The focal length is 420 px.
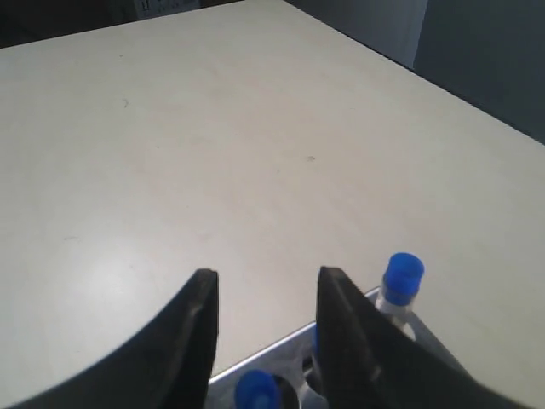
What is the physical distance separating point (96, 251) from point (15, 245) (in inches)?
2.36

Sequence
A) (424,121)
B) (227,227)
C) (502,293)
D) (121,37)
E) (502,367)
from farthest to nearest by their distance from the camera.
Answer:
(121,37)
(424,121)
(227,227)
(502,293)
(502,367)

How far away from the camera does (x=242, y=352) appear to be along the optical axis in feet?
0.797

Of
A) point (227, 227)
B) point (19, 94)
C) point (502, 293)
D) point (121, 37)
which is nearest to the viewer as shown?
point (502, 293)

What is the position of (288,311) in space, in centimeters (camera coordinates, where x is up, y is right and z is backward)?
(-7.8, 1.0, -26.2)

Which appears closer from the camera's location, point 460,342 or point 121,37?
point 460,342

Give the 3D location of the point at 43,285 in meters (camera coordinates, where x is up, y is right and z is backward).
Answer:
(-0.065, -0.150, -0.279)

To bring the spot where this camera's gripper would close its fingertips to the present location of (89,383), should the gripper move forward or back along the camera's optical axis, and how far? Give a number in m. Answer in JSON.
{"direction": "back", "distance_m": 0.055}

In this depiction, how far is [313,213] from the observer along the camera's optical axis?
325 mm

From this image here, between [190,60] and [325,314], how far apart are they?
471mm

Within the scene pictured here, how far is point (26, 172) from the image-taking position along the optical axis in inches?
14.37

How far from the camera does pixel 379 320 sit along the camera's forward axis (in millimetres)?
89

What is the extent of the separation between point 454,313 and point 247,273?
132 millimetres

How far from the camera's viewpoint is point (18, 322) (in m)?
0.259

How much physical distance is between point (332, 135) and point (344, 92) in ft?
0.280

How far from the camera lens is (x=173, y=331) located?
3.26 inches

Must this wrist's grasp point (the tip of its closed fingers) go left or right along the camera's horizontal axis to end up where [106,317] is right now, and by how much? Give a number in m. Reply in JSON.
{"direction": "left", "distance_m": 0.101}

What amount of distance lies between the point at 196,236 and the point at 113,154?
133 mm

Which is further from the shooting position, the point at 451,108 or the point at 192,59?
the point at 192,59

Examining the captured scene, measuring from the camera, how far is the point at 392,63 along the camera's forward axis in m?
0.513

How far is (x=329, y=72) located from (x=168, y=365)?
467 millimetres

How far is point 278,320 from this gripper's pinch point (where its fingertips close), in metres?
0.146

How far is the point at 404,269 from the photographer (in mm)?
140

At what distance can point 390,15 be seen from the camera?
0.965m

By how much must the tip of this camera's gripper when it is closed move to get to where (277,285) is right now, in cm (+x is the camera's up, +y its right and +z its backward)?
(-3.3, 0.4, -15.6)

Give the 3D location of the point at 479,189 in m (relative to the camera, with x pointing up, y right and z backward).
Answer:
(-0.002, 0.169, -0.344)

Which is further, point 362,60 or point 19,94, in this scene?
point 362,60
